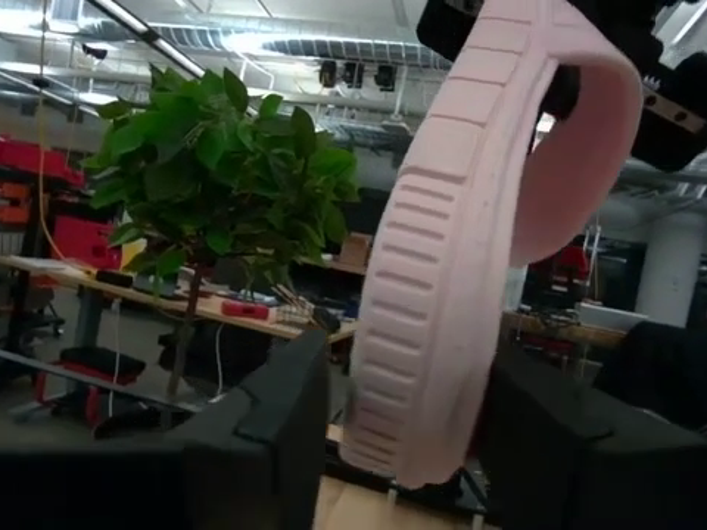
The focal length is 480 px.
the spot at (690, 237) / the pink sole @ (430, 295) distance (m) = 5.27
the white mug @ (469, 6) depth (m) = Not in the image
